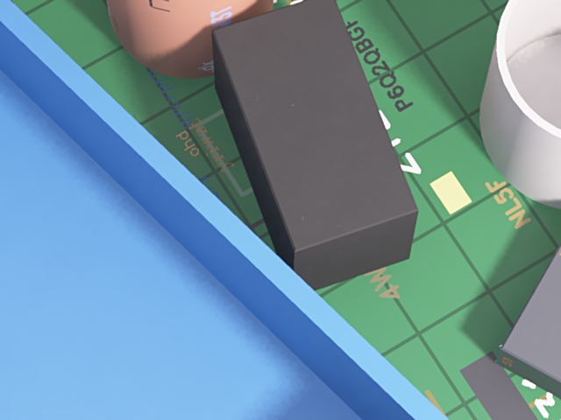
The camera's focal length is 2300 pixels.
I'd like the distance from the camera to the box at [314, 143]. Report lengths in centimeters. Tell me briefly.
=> The camera sees the box at [314, 143] at a depth of 90.1 centimetres.
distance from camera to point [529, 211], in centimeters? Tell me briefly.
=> The range from the camera to point [529, 211] is 96.1 centimetres.
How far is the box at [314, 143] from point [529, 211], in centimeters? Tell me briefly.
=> Between the box at [314, 143] and point [529, 211], the distance is 11.2 centimetres.
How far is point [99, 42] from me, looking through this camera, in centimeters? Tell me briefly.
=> The z-distance from the camera to point [99, 42] is 98.4 centimetres.
